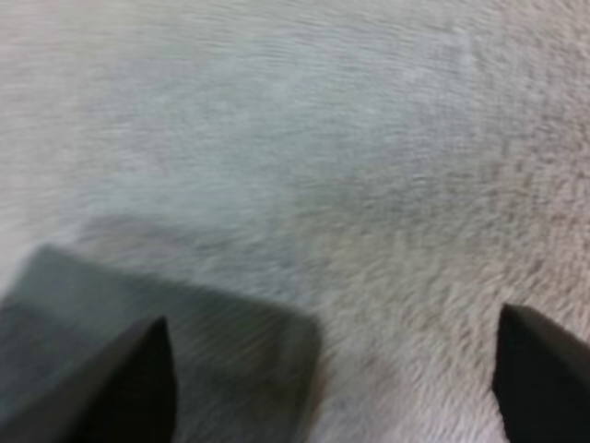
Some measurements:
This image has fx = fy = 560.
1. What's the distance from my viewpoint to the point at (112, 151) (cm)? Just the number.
18.4
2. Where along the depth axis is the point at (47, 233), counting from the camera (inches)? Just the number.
7.5
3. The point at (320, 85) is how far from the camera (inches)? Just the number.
6.5
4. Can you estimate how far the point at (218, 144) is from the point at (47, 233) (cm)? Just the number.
6.8
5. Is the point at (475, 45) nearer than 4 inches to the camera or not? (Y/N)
N.
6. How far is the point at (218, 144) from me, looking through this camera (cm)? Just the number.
17.4
